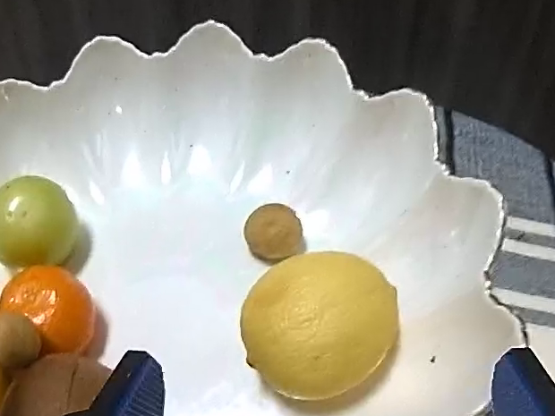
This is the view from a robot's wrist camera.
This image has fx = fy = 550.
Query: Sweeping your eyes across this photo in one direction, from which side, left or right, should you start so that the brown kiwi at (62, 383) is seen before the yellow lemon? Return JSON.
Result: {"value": "left"}
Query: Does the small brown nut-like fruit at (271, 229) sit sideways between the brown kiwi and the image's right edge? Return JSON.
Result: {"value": "yes"}
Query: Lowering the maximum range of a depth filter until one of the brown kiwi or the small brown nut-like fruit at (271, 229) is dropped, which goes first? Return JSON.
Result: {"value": "the small brown nut-like fruit"}
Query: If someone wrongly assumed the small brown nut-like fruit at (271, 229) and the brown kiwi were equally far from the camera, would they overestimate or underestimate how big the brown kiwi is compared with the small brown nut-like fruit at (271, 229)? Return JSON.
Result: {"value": "overestimate"}
